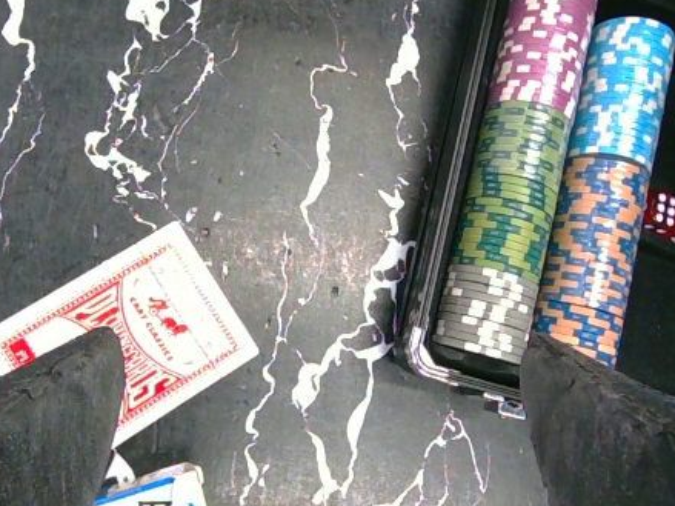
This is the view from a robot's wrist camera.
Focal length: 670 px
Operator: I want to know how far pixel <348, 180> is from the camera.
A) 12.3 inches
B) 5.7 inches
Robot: A
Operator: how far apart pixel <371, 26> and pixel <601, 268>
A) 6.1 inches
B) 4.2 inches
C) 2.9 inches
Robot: A
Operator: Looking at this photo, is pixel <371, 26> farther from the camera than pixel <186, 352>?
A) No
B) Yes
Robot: B
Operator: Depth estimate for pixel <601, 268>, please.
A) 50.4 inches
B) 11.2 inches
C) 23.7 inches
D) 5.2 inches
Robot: B
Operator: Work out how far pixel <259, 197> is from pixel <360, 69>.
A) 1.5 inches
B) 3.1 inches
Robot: B
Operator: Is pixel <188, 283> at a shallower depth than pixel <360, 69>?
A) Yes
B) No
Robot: A
